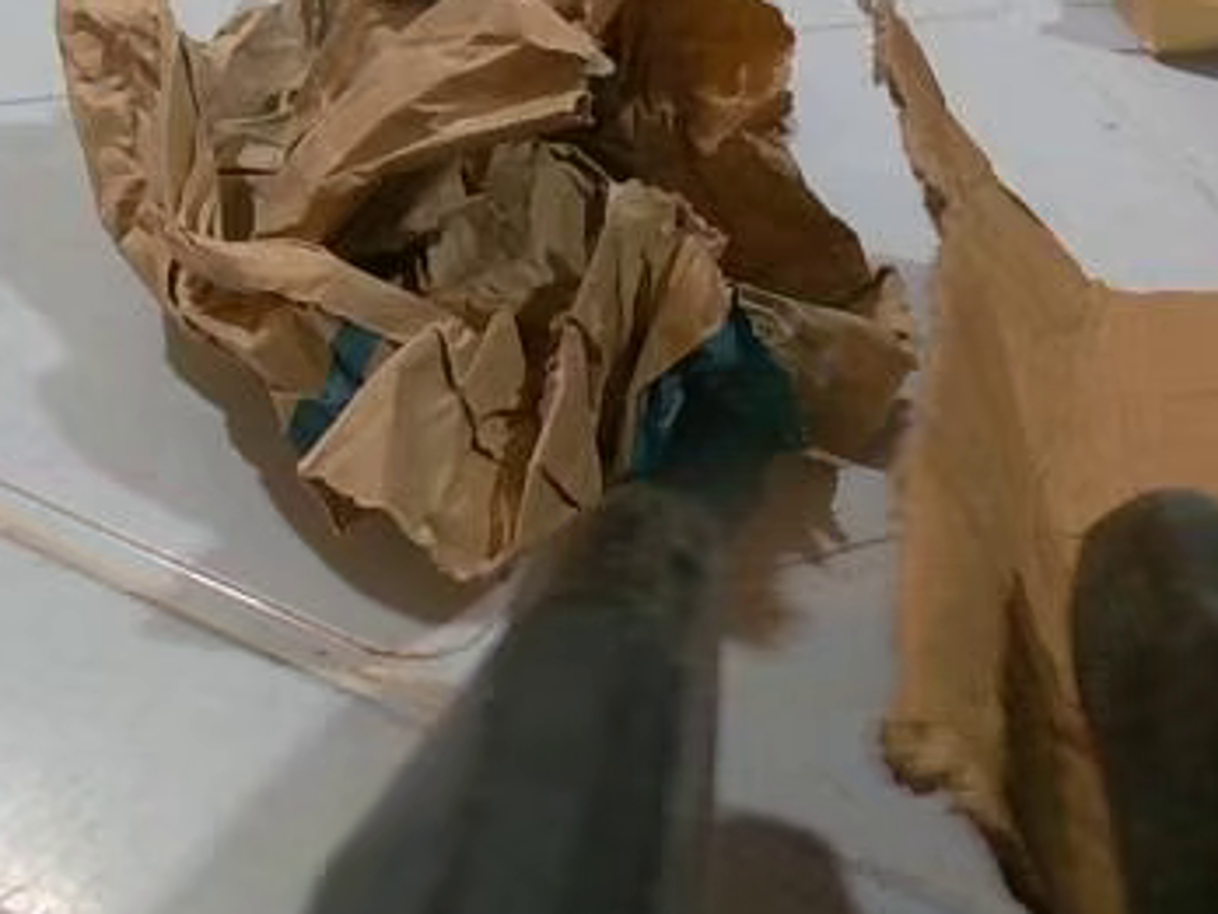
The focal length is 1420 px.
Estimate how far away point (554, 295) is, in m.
0.13
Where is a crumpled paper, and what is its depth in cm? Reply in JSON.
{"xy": [442, 201], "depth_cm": 13.2}
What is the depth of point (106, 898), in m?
0.10
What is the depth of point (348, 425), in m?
0.11
